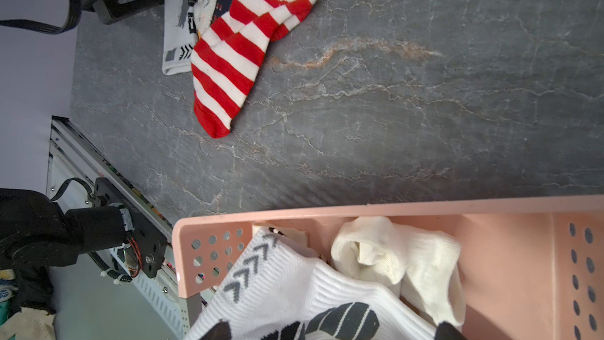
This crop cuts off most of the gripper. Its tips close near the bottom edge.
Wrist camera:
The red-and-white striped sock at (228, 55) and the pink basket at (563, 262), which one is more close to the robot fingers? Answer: the pink basket
